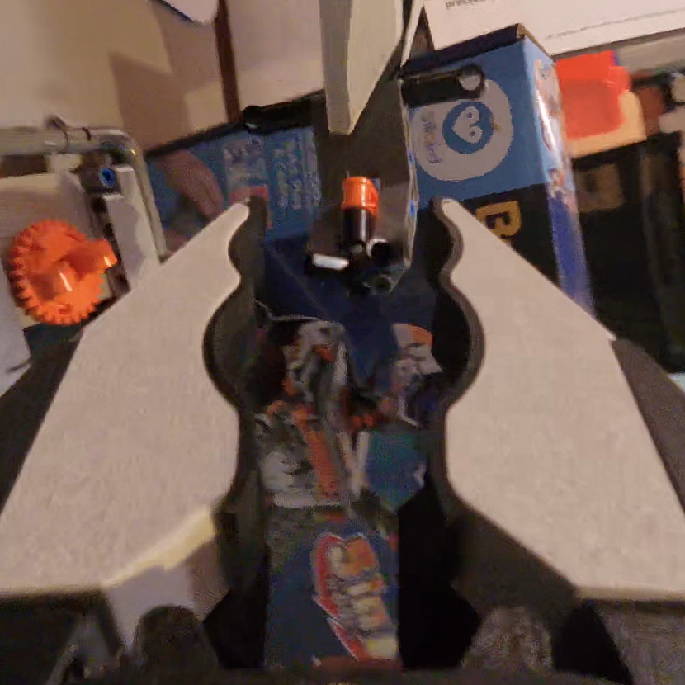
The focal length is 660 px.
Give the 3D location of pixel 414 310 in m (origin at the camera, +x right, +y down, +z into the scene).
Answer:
(0.032, -0.017, 0.291)

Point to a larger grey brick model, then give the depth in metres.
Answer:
[1, 247], 0.174 metres

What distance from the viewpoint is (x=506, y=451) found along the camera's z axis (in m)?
0.079

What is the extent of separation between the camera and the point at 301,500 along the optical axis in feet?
1.090

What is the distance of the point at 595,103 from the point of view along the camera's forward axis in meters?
1.612

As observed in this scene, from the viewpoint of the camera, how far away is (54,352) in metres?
0.091

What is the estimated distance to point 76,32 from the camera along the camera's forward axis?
337mm

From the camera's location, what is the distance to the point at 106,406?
8.4 centimetres

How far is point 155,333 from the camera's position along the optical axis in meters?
0.094

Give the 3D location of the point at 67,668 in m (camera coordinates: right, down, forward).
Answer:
(-0.024, 0.027, 0.061)

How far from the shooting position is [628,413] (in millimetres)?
83
